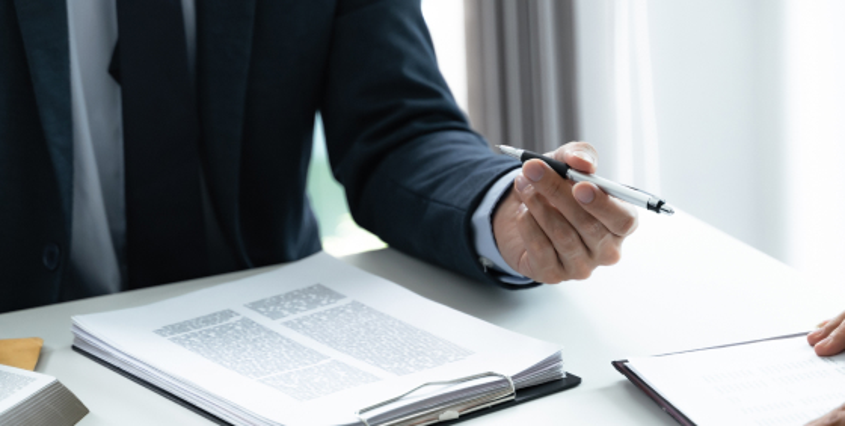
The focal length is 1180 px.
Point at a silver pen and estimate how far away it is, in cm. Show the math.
Pixel: (595, 180)
Edge pixels: (497, 145), (673, 210)
Size in pixels = √((673 - 497)² + (210 - 145)²) = 188 px
True size ≈ 13.5 cm
Distance from the camera = focal length · true size / size in pixels = 1180 · 13.5 / 188 = 84.7 cm
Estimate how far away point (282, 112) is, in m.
1.254
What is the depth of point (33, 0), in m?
1.073
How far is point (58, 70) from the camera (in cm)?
108.9
